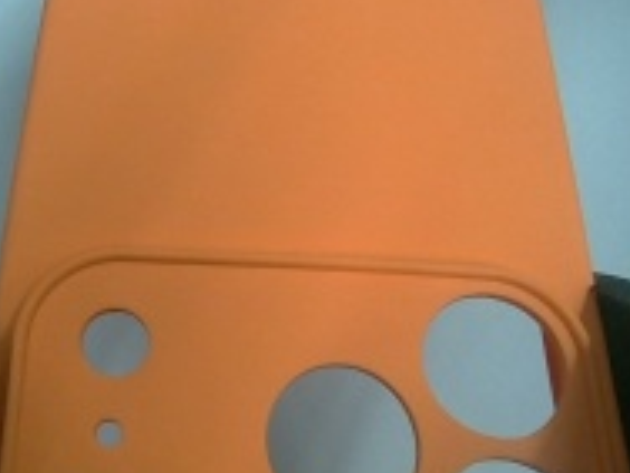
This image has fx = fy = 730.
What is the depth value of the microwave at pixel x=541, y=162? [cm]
Microwave not visible.
distance from camera to pixel x=387, y=119? [cm]
9.3
Give a pixel on an orange phone case, and its distance along the optical axis in cm.
x=289, y=202, 8.8 cm
how far is it pixel x=202, y=266 to pixel x=276, y=293
[cm]
0.9
